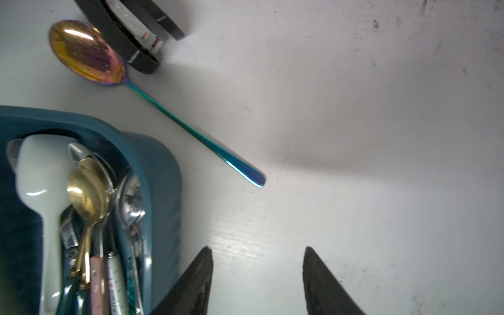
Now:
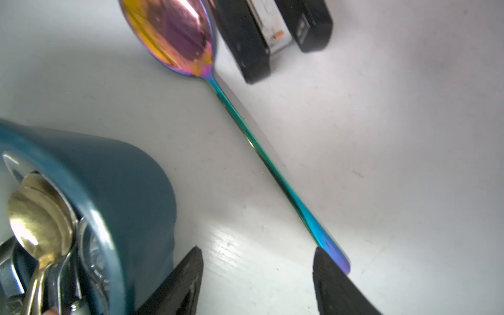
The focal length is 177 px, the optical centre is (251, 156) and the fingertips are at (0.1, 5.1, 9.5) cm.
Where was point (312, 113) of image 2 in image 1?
[199, 78]
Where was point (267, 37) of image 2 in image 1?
[139, 39]
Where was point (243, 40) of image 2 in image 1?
[120, 46]
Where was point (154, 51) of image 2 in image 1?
[84, 75]
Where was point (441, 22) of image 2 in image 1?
out of view
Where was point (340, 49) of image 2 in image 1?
[202, 29]
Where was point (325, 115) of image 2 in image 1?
[208, 76]
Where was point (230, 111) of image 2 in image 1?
[146, 99]
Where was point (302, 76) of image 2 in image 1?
[183, 56]
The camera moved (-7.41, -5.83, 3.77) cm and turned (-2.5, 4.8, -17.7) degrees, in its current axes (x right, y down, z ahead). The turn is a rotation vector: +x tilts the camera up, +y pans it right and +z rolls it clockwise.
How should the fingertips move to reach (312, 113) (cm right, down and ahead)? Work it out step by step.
Match in image 1: (199, 78)
Lens distortion: small
Without the rotation = (199, 78) rotated by (2.5, -4.8, 17.7) degrees = (210, 52)
Disparity in x = 210 - 312 = -102 px
Pixels from centre = 210 - 251 = -41 px
Depth = (focal length * move right - pixels from centre * move ahead) / disparity = (177 * (-7.41) - (-41) * 3.77) / (-102) = (-1311.57 - (-154.57)) / (-102) = -1157 / (-102) = 11.3 cm
Right of the camera ~ 4.0 cm
Down from the camera ~ -2.6 cm
From the fingertips = (right, down, depth) - fingertips = (4.0, -2.6, 11.3) - (0.1, 5.1, 9.5) = (3.9, -7.7, 1.8) cm
Between the fingers? no
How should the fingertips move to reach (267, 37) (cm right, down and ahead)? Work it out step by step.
Match in image 1: (139, 39)
Lens distortion: small
Without the rotation = (139, 39) rotated by (2.5, -4.8, 17.7) degrees = (160, -13)
Disparity in x = 160 - 267 = -107 px
Pixels from centre = 160 - 251 = -91 px
Depth = (focal length * move right - pixels from centre * move ahead) / disparity = (177 * (-7.41) - (-91) * 3.77) / (-107) = (-1311.57 - (-343.07)) / (-107) = -968.5 / (-107) = 9.1 cm
Right of the camera ~ 0.9 cm
Down from the camera ~ -5.7 cm
From the fingertips = (right, down, depth) - fingertips = (0.9, -5.7, 9.1) - (0.1, 5.1, 9.5) = (0.8, -10.8, -0.4) cm
Between the fingers? no
